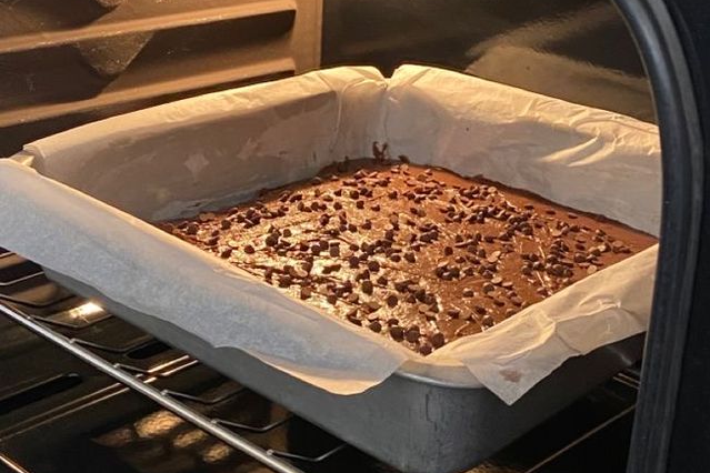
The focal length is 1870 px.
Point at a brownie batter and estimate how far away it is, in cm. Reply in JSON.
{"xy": [410, 247], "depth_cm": 103.4}
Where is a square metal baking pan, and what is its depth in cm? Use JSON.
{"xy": [400, 403], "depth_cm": 78.6}
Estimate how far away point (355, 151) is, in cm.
116.0
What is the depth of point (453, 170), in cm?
113.2
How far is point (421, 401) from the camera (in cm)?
78.1
